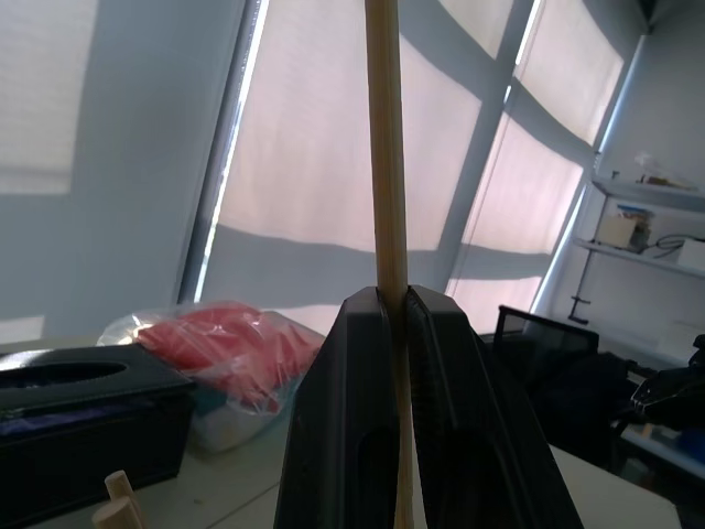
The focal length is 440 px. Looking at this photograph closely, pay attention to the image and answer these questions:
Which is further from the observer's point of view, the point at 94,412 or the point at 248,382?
the point at 248,382

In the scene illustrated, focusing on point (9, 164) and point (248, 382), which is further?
point (9, 164)

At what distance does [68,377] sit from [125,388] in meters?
0.061

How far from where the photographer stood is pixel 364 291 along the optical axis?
0.091 m

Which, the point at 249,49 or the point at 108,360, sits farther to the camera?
the point at 249,49

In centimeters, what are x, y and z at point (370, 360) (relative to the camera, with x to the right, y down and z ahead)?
(0.3, 1.4, 6.6)

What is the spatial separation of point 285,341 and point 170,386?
0.625ft

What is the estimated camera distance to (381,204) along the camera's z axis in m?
0.091

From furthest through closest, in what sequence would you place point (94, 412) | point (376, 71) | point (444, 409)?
point (94, 412) → point (376, 71) → point (444, 409)

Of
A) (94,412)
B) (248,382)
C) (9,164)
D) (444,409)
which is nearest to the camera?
(444,409)

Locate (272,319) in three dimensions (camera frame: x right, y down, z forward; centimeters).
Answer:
(-11.1, 7.5, 60.6)

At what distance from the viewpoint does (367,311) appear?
0.253ft

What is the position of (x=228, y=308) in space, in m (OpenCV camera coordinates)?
(-0.170, 0.059, 0.595)

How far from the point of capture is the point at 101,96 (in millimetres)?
804

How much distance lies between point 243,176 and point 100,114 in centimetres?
35.8

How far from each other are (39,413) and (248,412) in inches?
7.57

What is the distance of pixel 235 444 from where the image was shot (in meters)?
0.459

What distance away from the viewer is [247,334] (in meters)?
0.543

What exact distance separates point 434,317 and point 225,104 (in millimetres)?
1058

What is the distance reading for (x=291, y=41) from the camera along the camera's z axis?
3.500 ft

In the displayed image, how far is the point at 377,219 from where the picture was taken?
9.7 centimetres

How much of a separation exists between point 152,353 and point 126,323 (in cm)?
8.1

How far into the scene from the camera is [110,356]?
0.412 meters
